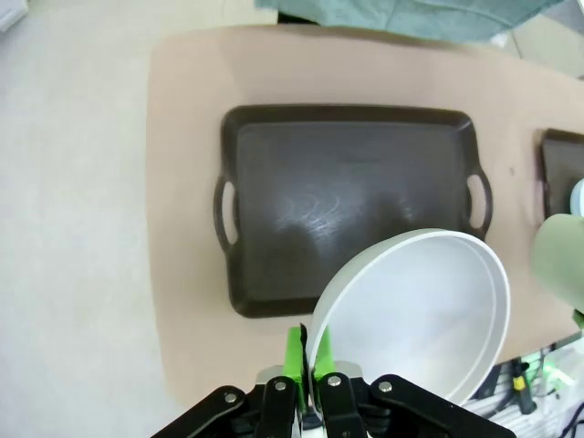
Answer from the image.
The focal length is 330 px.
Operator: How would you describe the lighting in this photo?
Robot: Bright, slightly overexposed in places
Operator: Now determine: point 171,70 or the white bowl at 420,311, which is farther from the camera?
Robot: Point 171,70
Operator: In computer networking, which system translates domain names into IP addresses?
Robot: DNS (Domain Name System)
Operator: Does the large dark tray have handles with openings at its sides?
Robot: Yes, it has an open handle on each side.
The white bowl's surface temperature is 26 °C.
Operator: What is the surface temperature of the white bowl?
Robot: The white bowl's surface temperature is 26 °C.
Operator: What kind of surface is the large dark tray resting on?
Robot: It is resting on a plain, light tan surface with rounded corners.
